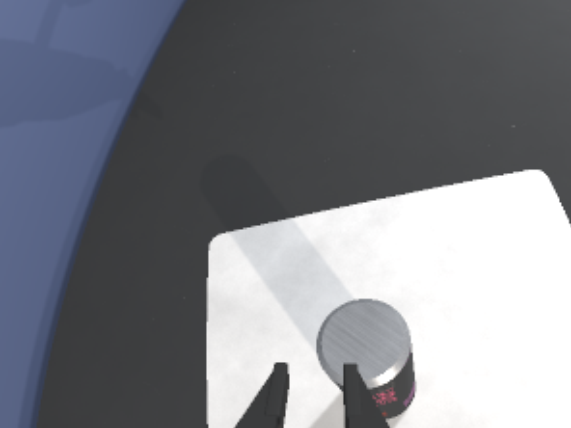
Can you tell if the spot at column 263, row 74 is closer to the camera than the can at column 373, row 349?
no
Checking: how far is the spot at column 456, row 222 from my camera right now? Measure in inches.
15.7 inches.
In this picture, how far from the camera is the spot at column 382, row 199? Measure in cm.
The spot at column 382, row 199 sits about 43.7 centimetres away.
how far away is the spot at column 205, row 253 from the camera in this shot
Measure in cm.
About 46.5 centimetres from the camera.
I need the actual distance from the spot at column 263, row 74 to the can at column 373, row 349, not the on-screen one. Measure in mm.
Approximately 495 millimetres.
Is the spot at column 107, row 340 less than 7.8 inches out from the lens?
no
